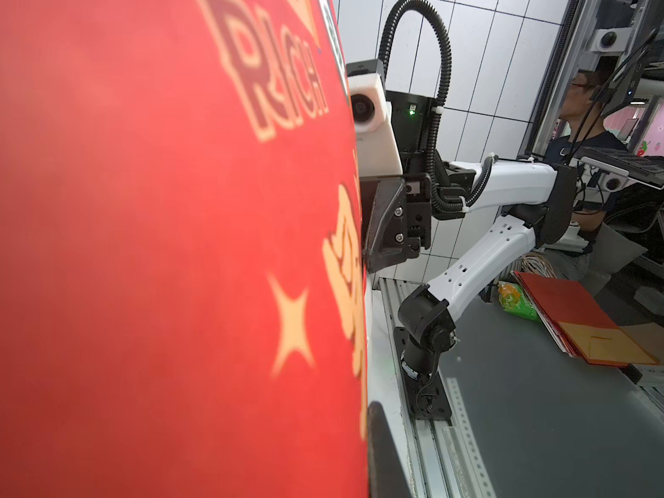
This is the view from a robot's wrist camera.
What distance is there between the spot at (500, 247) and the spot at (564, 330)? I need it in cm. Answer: 33.1 centimetres
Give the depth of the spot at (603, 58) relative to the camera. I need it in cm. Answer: 51.6 centimetres
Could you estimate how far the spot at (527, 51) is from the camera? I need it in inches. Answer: 21.3 inches
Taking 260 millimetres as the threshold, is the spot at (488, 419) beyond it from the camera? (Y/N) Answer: Y
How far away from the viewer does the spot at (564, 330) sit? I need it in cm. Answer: 59.8 centimetres
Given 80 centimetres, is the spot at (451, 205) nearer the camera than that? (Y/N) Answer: Y
